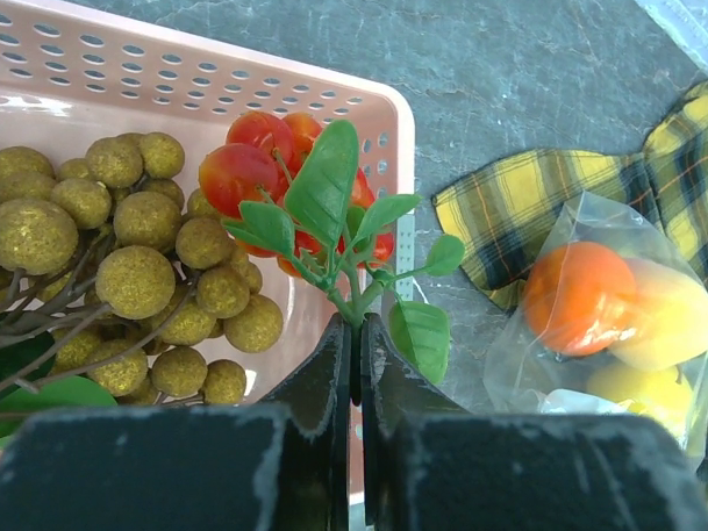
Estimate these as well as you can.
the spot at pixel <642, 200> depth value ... 0.464 m.
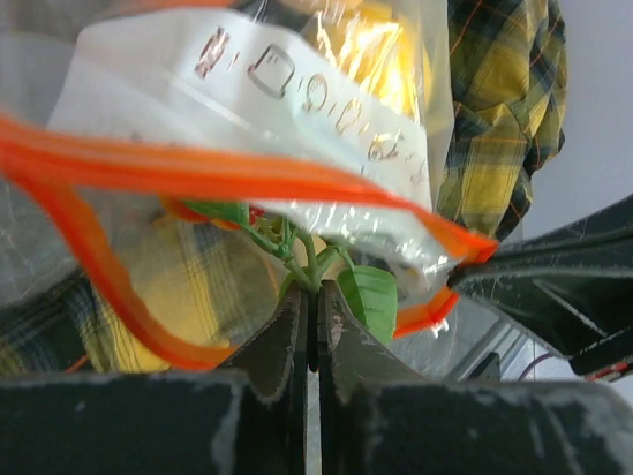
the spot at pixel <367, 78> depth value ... 0.133 m.
